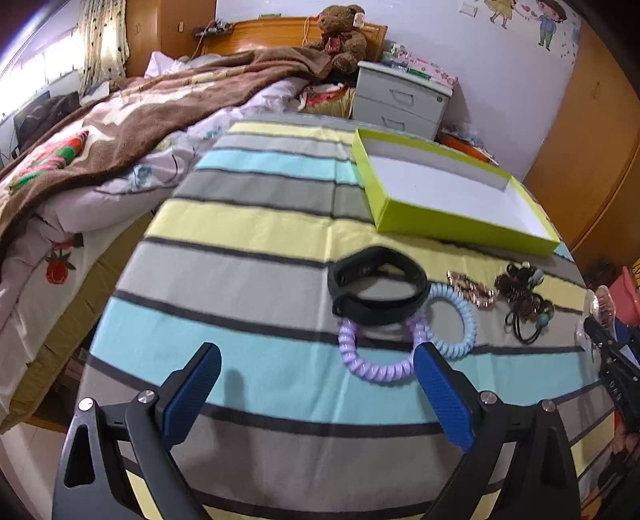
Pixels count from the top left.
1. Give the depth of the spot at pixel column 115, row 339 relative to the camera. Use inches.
The spot at pixel column 115, row 339 sits about 4.5 in away.
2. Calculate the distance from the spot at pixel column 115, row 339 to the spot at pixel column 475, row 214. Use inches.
14.0 in
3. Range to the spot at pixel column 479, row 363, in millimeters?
About 136 mm.
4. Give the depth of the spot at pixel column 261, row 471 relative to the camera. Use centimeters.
Roughly 9.0 cm from the viewpoint.
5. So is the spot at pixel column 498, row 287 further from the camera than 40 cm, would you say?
No.
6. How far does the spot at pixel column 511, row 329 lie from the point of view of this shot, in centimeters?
Roughly 15.6 cm.
